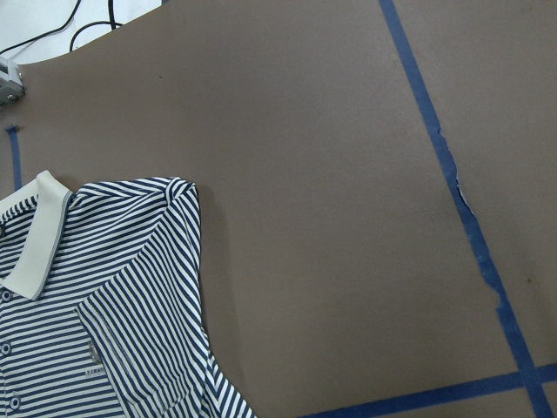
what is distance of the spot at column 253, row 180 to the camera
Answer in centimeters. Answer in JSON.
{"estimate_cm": 34.4}
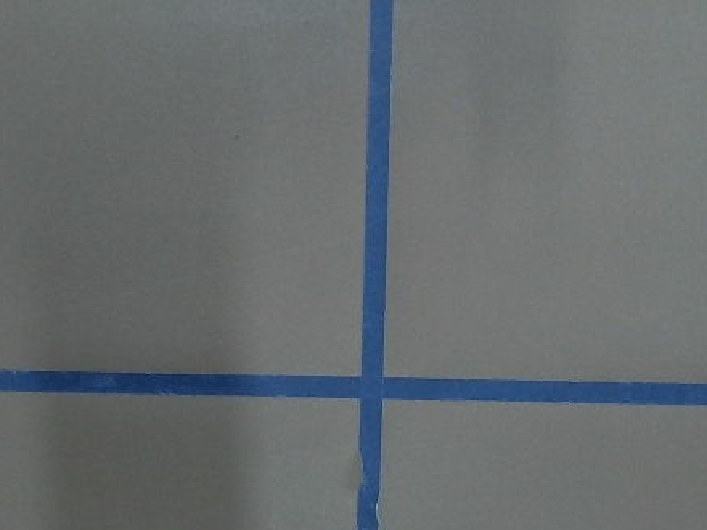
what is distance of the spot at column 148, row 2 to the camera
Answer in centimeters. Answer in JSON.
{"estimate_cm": 32.3}
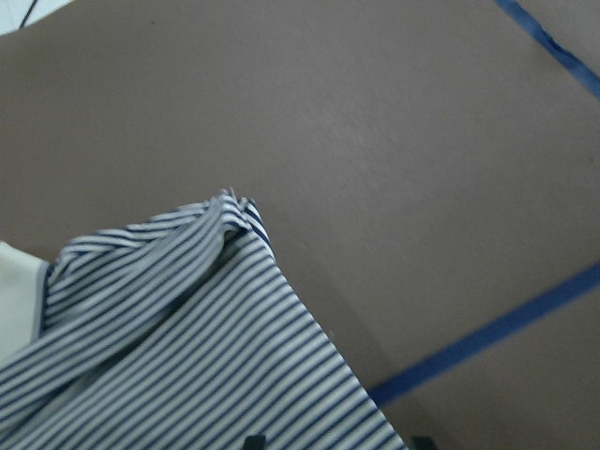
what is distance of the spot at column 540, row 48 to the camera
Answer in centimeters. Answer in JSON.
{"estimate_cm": 26.8}
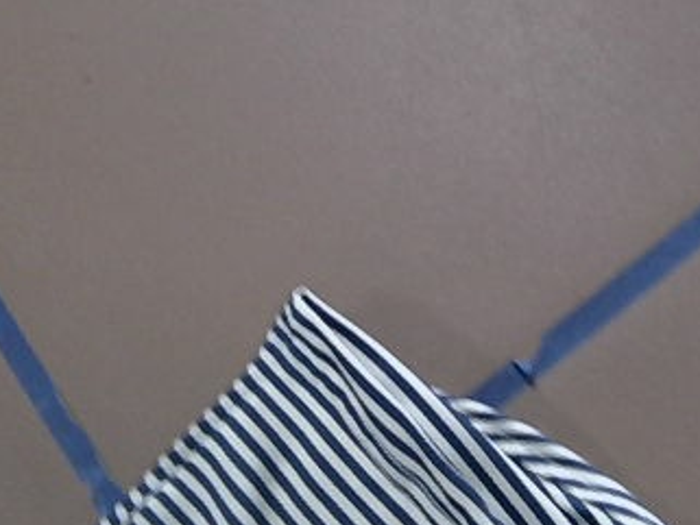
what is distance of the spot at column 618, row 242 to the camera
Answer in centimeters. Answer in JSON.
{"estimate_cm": 30.3}
